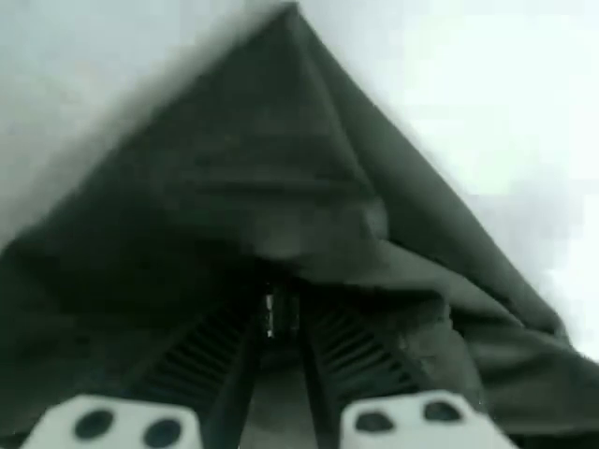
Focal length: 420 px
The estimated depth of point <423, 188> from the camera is 12.3 cm.
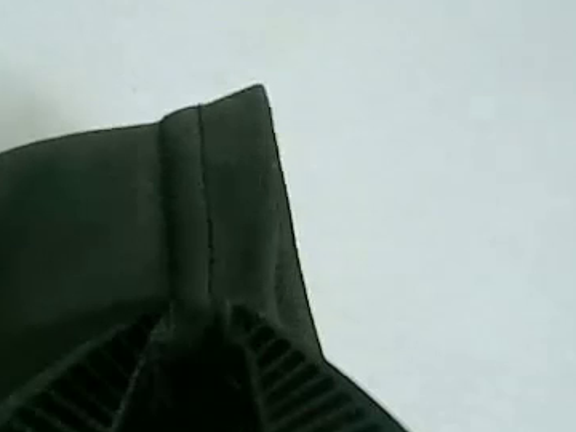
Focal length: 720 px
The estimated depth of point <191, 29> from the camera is 21.9 cm.
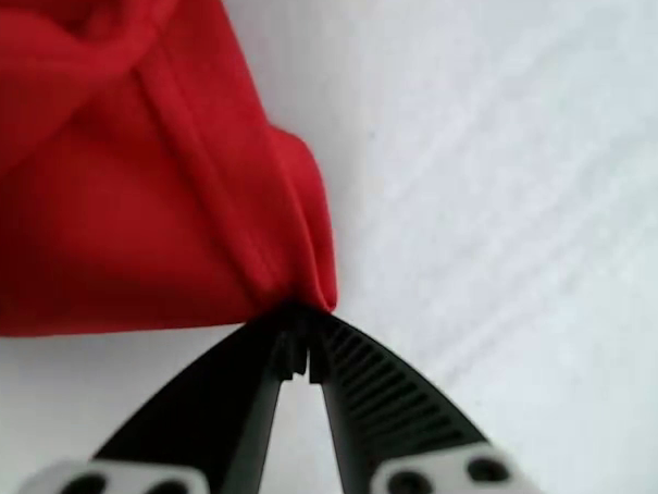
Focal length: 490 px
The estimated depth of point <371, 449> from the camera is 8.3 cm.
